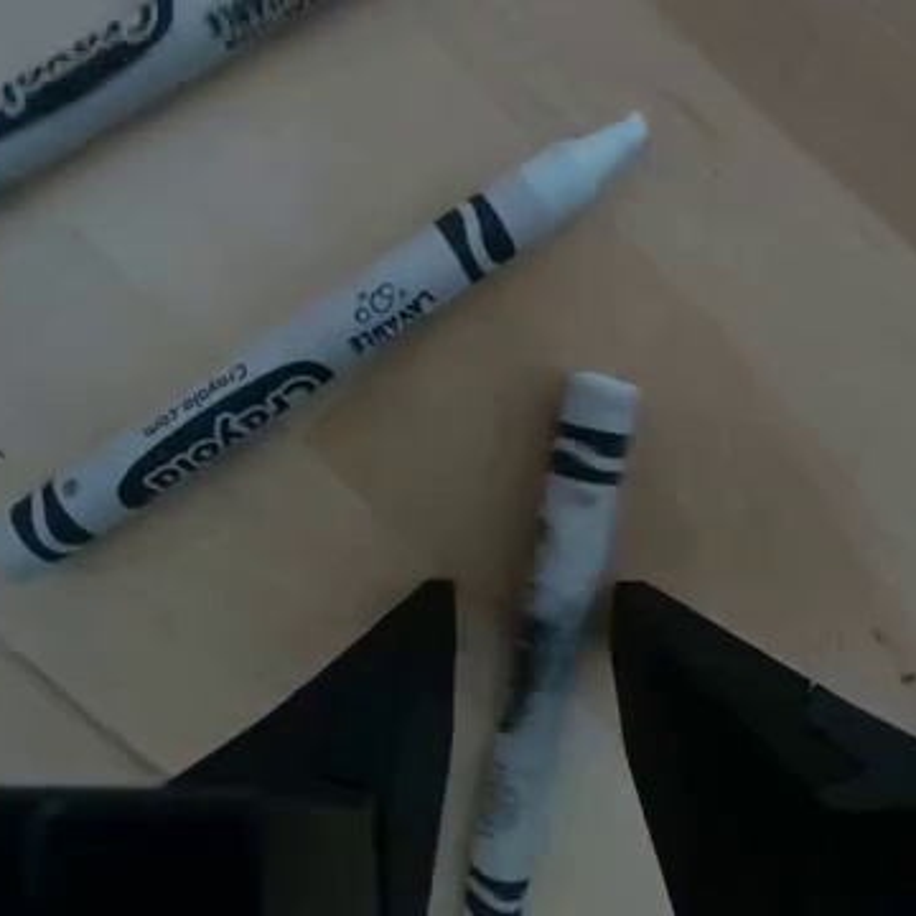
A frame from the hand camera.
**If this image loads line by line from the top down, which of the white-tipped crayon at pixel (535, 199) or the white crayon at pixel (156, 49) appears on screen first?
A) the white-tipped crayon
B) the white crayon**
B) the white crayon

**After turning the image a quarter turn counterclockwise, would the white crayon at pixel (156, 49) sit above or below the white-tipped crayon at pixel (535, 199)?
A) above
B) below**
B) below

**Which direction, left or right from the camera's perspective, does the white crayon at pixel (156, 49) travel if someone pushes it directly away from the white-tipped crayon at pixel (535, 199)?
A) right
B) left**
B) left

